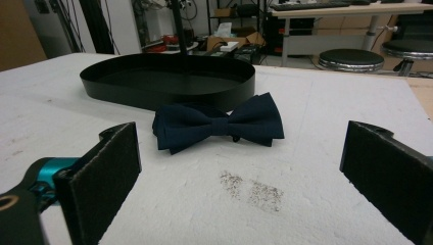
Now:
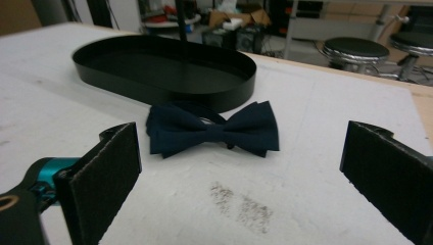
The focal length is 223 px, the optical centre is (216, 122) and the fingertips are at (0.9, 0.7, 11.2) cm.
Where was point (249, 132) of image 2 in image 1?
[253, 123]
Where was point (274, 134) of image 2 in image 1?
[277, 123]
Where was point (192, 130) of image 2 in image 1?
[197, 124]
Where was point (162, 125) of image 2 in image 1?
[168, 122]
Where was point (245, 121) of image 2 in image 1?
[248, 113]
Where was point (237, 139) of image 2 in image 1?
[242, 130]
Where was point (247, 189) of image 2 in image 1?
[256, 174]
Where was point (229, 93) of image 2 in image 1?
[230, 93]
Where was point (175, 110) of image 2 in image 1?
[179, 108]
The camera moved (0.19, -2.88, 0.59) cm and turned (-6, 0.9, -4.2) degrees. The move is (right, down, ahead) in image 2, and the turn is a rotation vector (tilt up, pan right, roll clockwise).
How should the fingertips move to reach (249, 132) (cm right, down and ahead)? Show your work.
In image 1: (253, 123)
Lens distortion: small
Corrected for the turn = (253, 123) rotated by (6, -0.9, 4.2) degrees = (250, 102)
Shift in y = 102 − 132 = -30 px
Pixels from centre = 102 − 122 = -20 px
Depth = (focal length × move down − pixels from centre × move ahead) / shift = (223 × (-2.88) − (-20) × 0.59) / (-30) = (-642.24 − (-11.8)) / (-30) = -630.44 / (-30) = 21.0 cm
Right of the camera = (x − centre x) × depth / focal length = (249 − 216) × 21.0 / 223 = 3.1 cm
Down from the camera = (y − centre y) × depth / focal length = (132 − 122) × 21.0 / 223 = 0.9 cm
Offset = (right, down, depth) − fingertips = (3.1, 0.9, 21.0) − (0.9, 0.7, 11.2) = (2.2, 0.2, 9.8) cm
Between the fingers? no
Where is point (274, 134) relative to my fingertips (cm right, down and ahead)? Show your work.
In image 1: (277, 123)
Lens distortion: small
Corrected for the turn = (277, 123) rotated by (6, -0.9, 4.2) degrees = (274, 104)
Shift in y = 104 − 134 = -30 px
Pixels from centre = 104 − 122 = -18 px
Depth = (focal length × move down − pixels from centre × move ahead) / shift = (223 × (-2.88) − (-18) × 0.59) / (-30) = (-642.24 − (-10.62)) / (-30) = -631.62 / (-30) = 21.1 cm
Right of the camera = (x − centre x) × depth / focal length = (274 − 216) × 21.1 / 223 = 5.5 cm
Down from the camera = (y − centre y) × depth / focal length = (134 − 122) × 21.1 / 223 = 1.1 cm
Offset = (right, down, depth) − fingertips = (5.5, 1.1, 21.1) − (0.9, 0.7, 11.2) = (4.6, 0.4, 9.9) cm
Between the fingers? no
